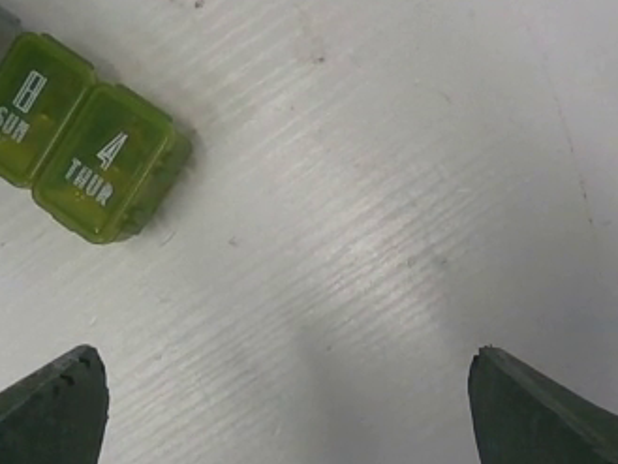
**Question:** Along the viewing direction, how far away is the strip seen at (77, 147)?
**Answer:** About 20.5 centimeters

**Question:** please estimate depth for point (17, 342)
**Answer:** About 23.1 centimeters

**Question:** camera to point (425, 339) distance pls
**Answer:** About 20.5 centimeters

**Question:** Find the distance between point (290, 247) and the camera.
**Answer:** About 21.5 centimeters

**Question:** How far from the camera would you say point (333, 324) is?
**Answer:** About 21.0 centimeters

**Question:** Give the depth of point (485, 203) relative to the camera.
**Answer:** About 20.5 centimeters

